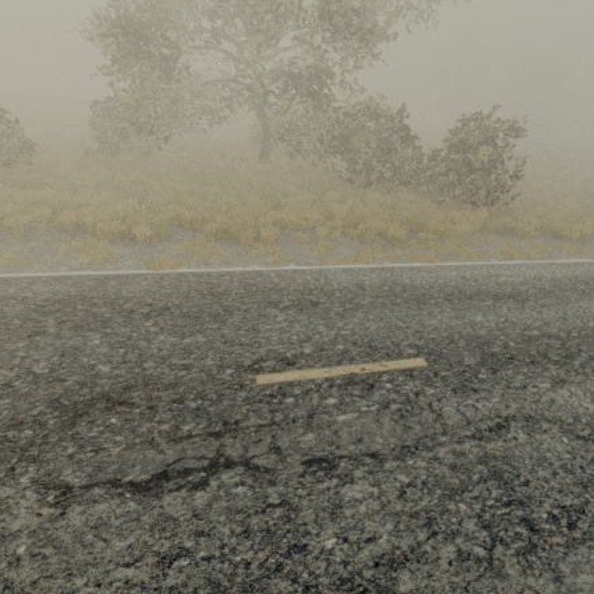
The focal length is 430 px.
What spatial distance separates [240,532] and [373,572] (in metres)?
1.05

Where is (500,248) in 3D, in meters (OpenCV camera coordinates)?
(5.66, -1.36, 11.21)

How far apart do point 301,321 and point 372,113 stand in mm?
10700

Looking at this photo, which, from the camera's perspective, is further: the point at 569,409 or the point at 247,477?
the point at 569,409

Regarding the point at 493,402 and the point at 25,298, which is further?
the point at 25,298

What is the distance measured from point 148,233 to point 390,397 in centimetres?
672

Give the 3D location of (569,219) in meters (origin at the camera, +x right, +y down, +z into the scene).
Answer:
(9.95, -2.84, 14.34)

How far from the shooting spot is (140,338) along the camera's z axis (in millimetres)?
5867

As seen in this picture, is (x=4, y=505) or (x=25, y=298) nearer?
(x=4, y=505)

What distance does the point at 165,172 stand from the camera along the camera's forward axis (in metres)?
16.8

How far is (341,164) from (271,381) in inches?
657

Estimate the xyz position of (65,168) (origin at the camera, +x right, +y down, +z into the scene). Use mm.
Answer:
(-7415, -4245, 14393)

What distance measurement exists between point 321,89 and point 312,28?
2942mm

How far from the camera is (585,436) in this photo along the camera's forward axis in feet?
14.9

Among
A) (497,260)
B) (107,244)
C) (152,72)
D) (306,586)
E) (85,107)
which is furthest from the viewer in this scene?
(85,107)

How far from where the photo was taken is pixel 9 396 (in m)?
4.80

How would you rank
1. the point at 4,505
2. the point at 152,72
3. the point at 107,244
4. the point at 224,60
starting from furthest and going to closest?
the point at 224,60, the point at 152,72, the point at 107,244, the point at 4,505

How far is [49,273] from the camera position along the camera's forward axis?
7.75 metres

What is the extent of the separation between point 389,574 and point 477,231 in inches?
445

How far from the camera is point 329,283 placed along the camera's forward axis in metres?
7.93

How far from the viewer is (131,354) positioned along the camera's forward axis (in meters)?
5.53
